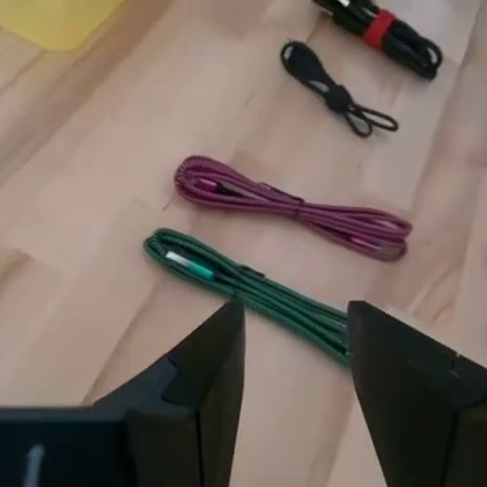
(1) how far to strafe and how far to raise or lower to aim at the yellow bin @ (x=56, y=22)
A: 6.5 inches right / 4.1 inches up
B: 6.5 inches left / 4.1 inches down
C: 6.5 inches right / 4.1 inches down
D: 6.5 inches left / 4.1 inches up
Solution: D
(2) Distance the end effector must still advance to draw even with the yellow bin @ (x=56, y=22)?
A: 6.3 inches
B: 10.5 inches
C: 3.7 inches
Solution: B
